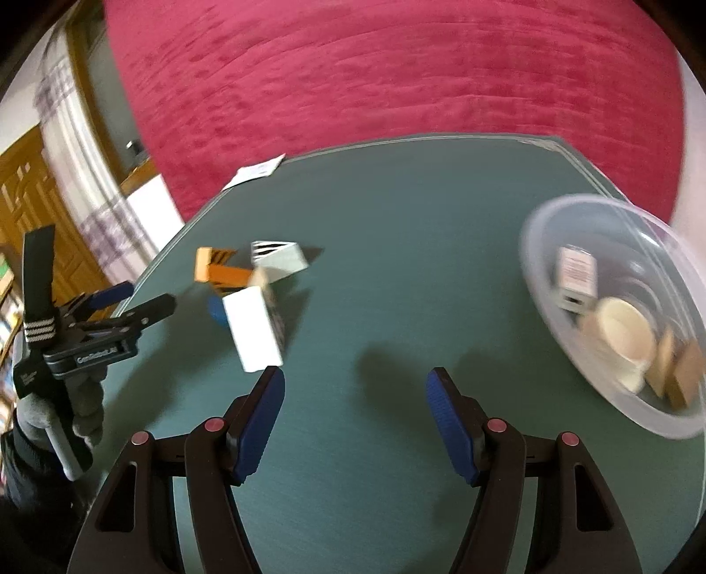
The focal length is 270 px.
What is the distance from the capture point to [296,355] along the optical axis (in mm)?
186

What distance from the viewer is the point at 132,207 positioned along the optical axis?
1380 millimetres

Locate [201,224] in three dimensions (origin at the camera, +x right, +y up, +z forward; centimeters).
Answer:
(-28.9, 14.2, 44.7)

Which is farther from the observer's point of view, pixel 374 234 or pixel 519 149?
pixel 519 149

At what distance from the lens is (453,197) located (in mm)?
277

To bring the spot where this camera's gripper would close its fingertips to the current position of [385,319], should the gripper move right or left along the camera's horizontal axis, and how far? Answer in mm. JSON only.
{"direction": "right", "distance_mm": 21}

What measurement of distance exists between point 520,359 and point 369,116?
0.57 m

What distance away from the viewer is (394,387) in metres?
0.15

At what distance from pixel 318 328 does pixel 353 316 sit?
0.03m

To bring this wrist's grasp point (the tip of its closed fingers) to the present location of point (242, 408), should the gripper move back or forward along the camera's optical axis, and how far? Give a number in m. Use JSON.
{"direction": "back", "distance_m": 0.047}

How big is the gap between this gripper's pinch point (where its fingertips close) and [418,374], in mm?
45

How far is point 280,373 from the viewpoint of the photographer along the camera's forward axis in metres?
0.11

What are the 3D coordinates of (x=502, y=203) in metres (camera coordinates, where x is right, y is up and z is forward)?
(0.161, 0.104, 0.250)

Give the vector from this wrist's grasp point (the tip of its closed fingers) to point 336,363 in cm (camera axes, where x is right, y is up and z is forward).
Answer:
(-1.3, -0.6, 4.5)

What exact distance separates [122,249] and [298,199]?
1.98 m

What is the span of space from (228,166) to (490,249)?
0.75m

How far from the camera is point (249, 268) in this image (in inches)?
11.13

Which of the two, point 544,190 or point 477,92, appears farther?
point 477,92

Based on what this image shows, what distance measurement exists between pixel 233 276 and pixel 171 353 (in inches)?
4.07

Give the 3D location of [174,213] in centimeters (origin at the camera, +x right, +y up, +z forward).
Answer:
(-110.1, 52.4, 134.5)

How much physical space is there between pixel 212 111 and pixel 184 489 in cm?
82.0

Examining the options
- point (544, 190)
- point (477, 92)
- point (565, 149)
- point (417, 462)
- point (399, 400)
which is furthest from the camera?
point (477, 92)

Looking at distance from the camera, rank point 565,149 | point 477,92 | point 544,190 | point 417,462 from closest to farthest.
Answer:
point 417,462, point 544,190, point 565,149, point 477,92

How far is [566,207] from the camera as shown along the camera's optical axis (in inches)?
6.80

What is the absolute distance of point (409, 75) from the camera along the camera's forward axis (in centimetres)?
41.4

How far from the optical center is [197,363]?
205 mm

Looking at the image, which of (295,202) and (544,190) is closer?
(544,190)
